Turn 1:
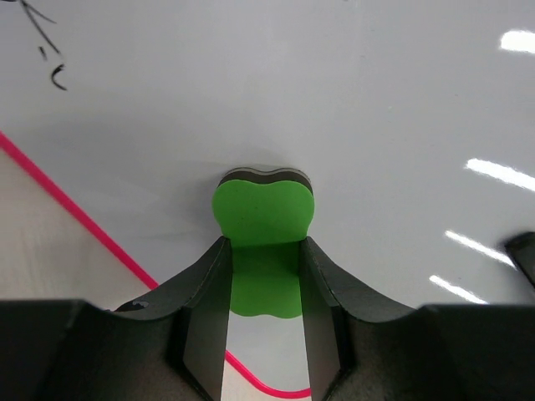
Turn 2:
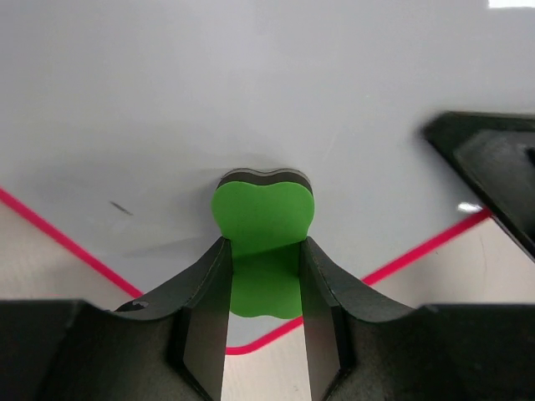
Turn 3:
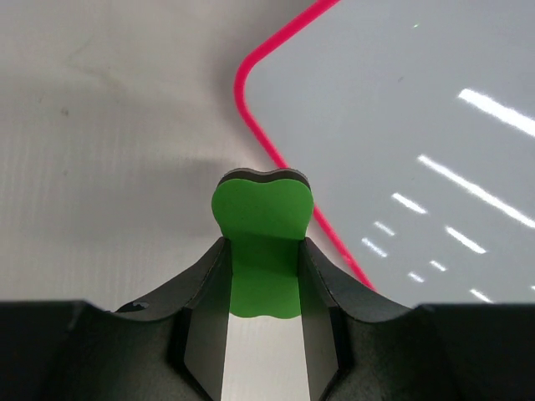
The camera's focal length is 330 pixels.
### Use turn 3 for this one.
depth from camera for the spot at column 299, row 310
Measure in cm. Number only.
15.3

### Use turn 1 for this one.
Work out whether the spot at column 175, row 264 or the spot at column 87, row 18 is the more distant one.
spot at column 175, row 264

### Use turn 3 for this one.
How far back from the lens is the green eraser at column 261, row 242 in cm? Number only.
13.7

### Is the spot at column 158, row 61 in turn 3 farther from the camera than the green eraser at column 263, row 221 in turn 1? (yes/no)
Yes.

